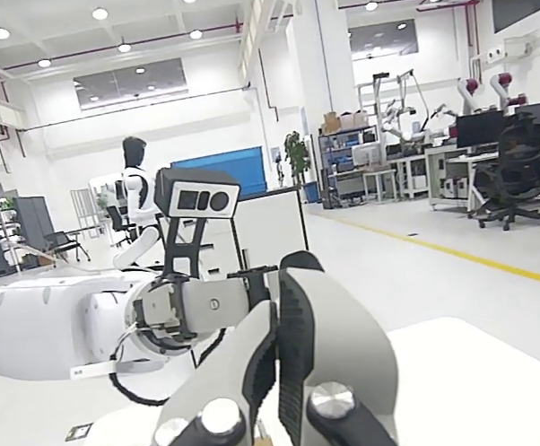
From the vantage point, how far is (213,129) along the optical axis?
6692mm

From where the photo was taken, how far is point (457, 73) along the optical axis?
6.682 meters

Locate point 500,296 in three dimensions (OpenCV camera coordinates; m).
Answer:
(1.405, 0.433, 2.552)

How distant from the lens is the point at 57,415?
2237 mm

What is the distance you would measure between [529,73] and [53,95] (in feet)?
21.852

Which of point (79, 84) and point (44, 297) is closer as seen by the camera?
point (44, 297)

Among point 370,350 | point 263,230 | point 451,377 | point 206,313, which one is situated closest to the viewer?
point 370,350

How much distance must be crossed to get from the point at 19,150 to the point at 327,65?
4491mm

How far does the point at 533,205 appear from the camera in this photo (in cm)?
451.2

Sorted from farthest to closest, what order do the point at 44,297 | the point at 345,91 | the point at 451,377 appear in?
the point at 345,91 → the point at 451,377 → the point at 44,297

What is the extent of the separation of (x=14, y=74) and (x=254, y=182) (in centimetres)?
560.4

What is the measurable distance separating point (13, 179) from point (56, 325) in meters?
6.857

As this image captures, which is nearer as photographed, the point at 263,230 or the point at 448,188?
the point at 263,230

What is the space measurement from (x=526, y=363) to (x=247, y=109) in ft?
21.601

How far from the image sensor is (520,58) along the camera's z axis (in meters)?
6.242

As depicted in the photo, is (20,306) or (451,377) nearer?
(20,306)

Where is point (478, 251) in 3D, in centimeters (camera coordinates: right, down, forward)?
(176.3, 23.2, 359.6)

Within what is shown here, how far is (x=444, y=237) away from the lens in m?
4.234

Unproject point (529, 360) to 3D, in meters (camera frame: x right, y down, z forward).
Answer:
(0.327, 0.167, 0.511)

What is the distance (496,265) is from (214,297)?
3304 mm

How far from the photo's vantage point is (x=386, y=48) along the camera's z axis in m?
6.679

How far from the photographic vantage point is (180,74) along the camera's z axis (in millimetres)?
6660

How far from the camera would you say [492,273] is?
3.002 metres
